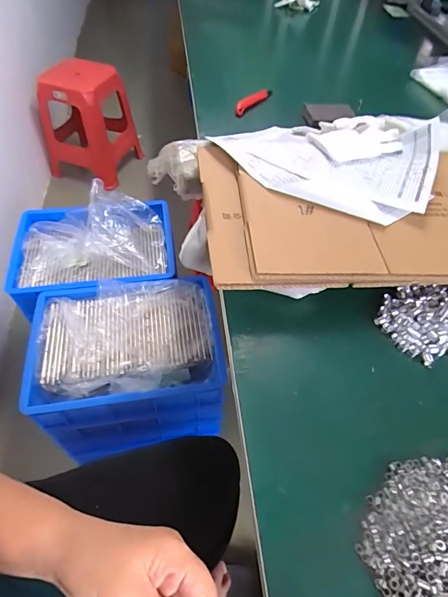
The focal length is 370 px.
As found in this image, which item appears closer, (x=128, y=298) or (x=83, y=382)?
(x=83, y=382)

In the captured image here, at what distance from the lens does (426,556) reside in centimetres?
31.7

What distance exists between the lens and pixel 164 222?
1081 millimetres

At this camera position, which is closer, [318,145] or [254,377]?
[254,377]

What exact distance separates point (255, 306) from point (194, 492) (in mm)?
306

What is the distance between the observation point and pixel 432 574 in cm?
31.0

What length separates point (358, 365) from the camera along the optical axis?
44.0 cm

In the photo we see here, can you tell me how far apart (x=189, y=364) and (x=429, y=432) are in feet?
1.67

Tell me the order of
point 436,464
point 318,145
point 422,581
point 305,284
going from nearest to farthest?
point 422,581 → point 436,464 → point 305,284 → point 318,145

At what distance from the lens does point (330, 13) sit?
144.0 cm

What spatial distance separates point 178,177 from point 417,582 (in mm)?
571

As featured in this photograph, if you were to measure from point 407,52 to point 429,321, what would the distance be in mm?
1180

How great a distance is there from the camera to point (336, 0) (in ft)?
4.54

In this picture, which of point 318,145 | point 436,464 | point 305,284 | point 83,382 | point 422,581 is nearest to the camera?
point 422,581

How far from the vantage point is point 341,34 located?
1525mm

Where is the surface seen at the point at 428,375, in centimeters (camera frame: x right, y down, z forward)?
(23.9, 9.0, 43.7)

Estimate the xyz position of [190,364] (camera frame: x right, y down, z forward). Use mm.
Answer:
(-72, 143, 810)

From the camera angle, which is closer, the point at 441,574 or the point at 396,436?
the point at 441,574

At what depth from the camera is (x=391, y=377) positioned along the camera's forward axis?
1.419 ft

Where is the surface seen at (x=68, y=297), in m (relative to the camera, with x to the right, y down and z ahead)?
(-0.377, -0.002, 0.905)

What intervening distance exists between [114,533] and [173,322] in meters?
0.59

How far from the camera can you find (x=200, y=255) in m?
0.48

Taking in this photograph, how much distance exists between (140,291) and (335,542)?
695 millimetres
